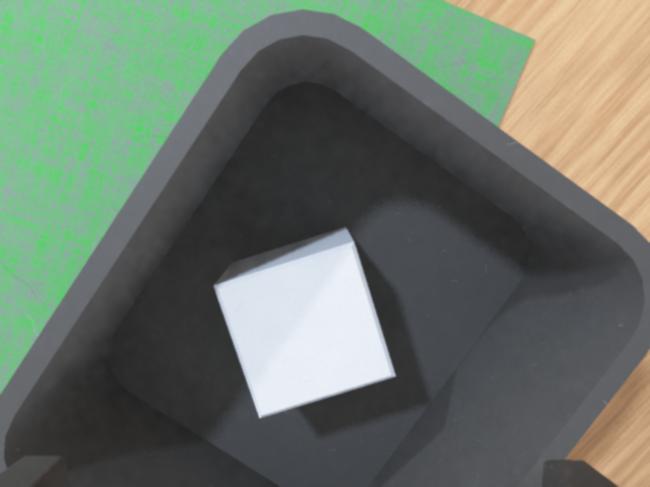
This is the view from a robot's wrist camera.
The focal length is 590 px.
spatial distance the cube located at 304,323 to the spot at pixel 96,124	108 mm
depth order the cube located at 304,323 vs the spot at pixel 376,267 - farther	The spot at pixel 376,267
the bin located at 442,256 depth value	219 mm
